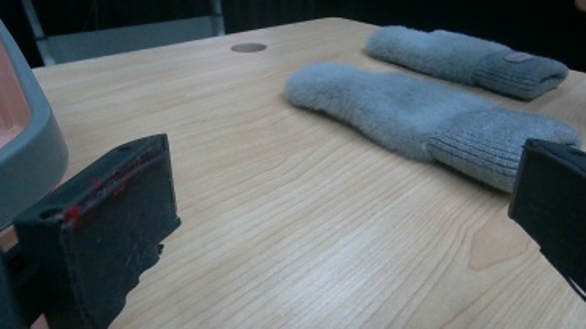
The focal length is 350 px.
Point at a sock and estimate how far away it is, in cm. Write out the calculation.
Location: (463, 59)
Edge pixels: (371, 35), (558, 83)
Size in pixels = √((558 − 371)² + (83 − 35)²) = 193 px
True size ≈ 21.1 cm
Depth = focal length × true size ÷ size in pixels = 350 × 21.1 ÷ 193 = 38.3 cm
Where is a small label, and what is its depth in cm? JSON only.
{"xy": [518, 56], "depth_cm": 34.9}
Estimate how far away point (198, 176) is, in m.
0.224
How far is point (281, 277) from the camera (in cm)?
15.7
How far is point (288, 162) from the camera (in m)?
0.240
